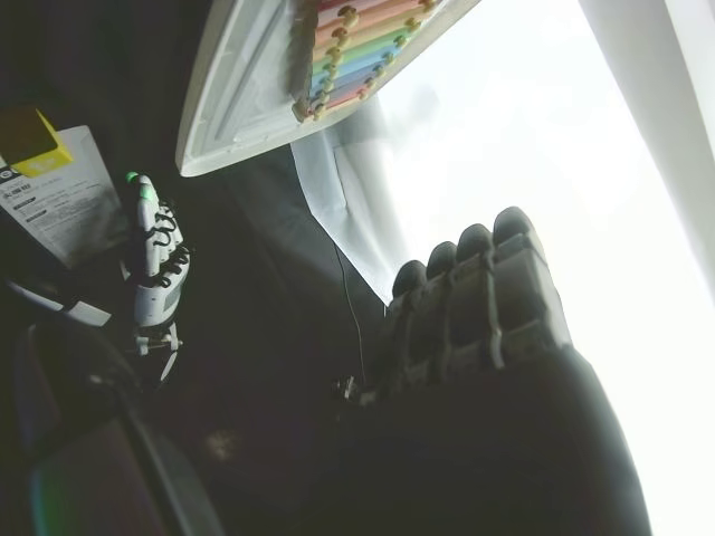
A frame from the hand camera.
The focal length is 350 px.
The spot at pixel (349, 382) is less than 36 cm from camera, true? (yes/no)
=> No
